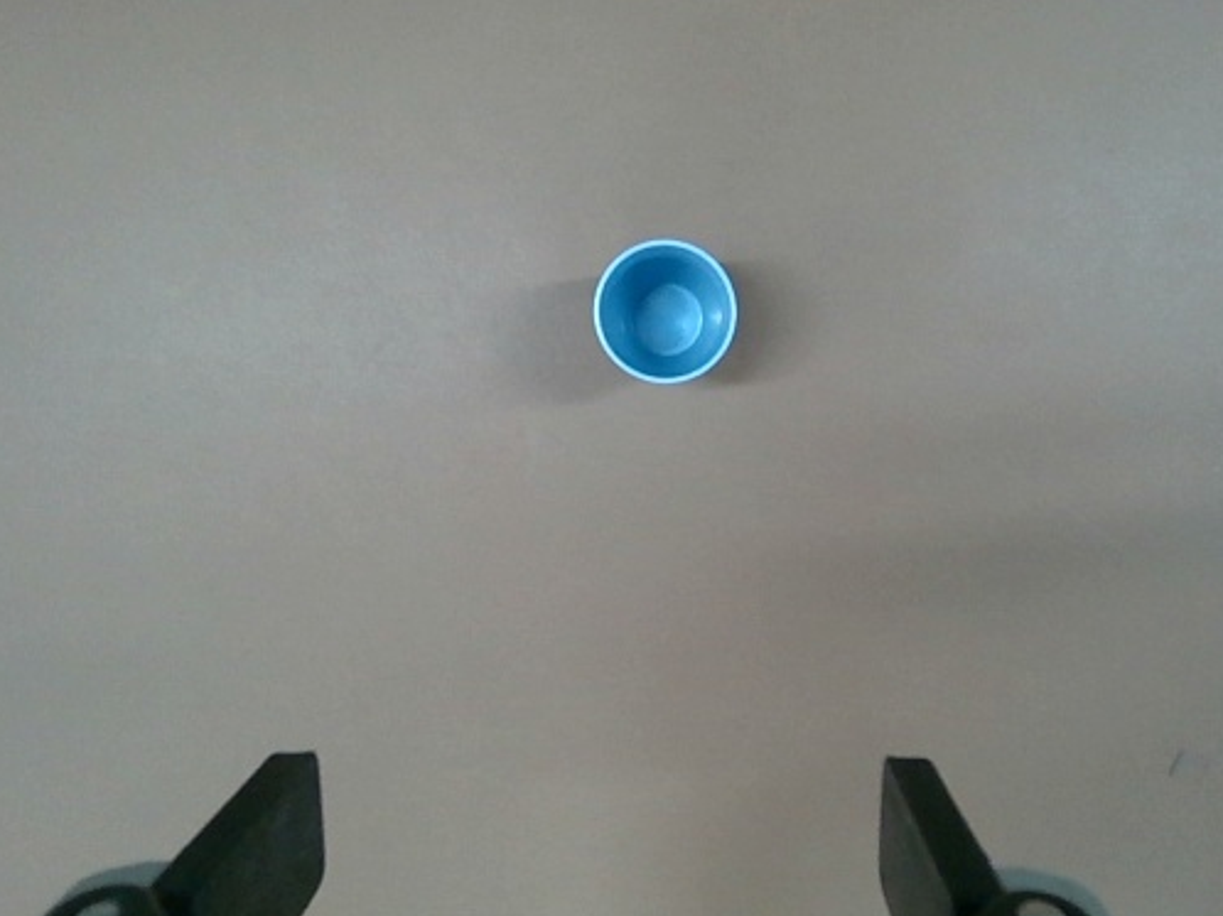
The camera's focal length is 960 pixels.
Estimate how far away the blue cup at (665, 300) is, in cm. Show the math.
Real span ≈ 8.4 cm
Opposite edges: (665, 241), (665, 381)
Span in pixels = 381 - 241 = 140 px
Depth = focal length × real span / span in pixels = 960 × 8.4 / 140 = 57.6 cm
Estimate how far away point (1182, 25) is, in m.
0.61
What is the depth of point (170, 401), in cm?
63.0
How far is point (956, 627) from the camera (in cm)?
64.5
